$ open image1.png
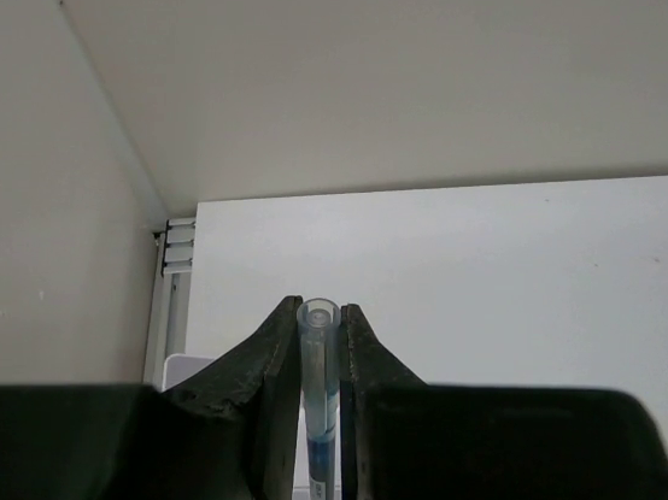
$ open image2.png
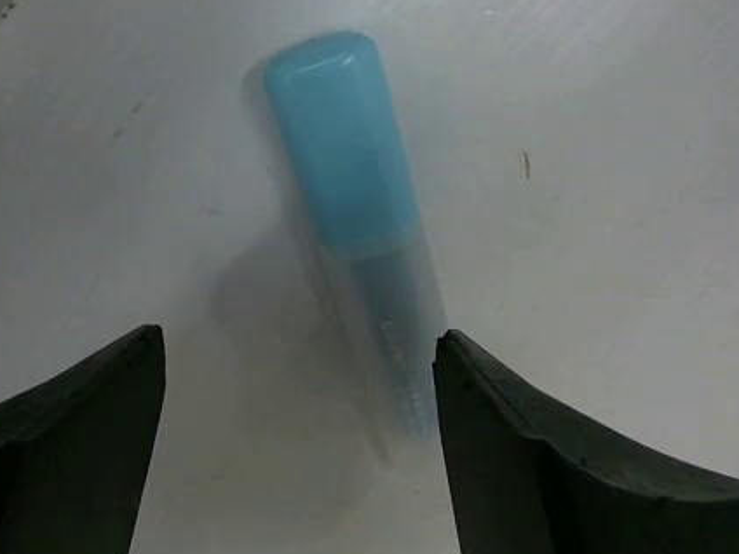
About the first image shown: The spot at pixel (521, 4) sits 46 cm from the camera.
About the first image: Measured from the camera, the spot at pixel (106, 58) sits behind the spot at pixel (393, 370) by 37 cm.
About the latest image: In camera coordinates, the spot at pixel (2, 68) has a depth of 14 cm.
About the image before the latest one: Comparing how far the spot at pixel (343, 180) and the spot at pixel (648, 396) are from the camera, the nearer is the spot at pixel (648, 396).
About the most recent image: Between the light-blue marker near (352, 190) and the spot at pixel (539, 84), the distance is 5 cm.
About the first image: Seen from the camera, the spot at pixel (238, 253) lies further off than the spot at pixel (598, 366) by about 8 cm.
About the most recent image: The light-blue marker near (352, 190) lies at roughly 15 cm from the camera.
